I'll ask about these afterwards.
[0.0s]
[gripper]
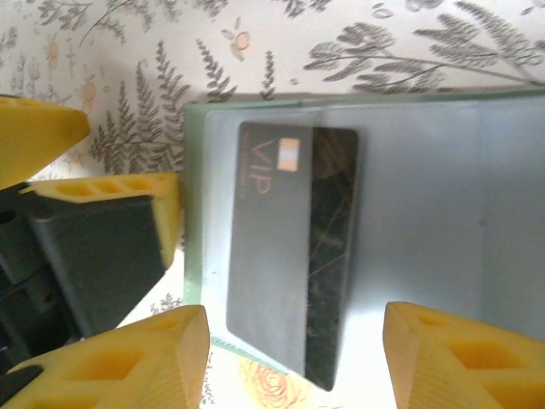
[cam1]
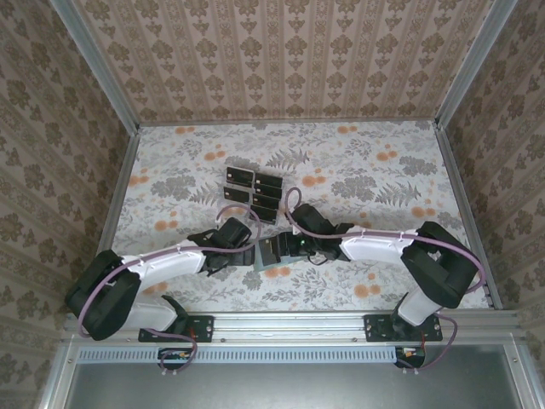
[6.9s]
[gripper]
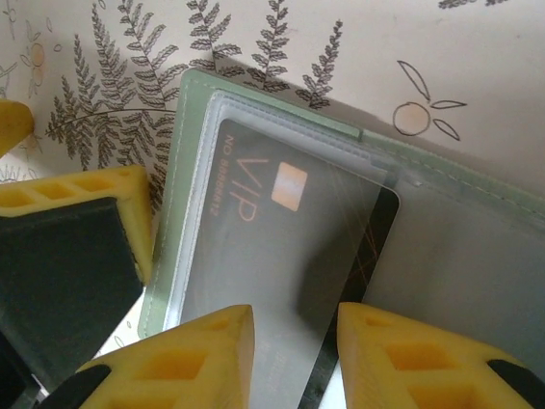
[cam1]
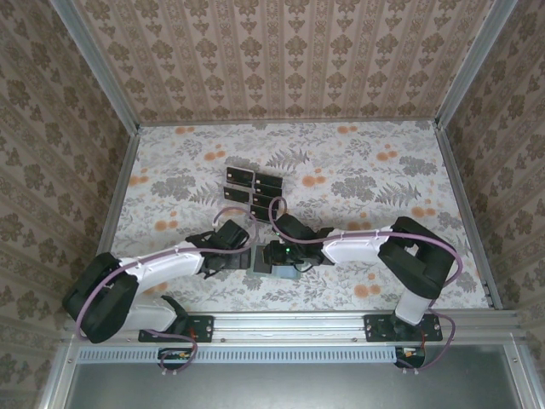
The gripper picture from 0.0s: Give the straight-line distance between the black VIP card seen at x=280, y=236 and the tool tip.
0.057 m

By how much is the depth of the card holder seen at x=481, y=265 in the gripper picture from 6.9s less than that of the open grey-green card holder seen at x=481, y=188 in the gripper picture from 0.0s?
0.028 m

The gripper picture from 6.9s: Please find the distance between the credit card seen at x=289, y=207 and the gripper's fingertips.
0.030 m

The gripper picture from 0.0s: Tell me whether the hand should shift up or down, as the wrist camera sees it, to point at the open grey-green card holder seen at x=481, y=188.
up

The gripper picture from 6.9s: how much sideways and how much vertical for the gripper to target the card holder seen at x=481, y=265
right: 0.040 m; up: 0.020 m

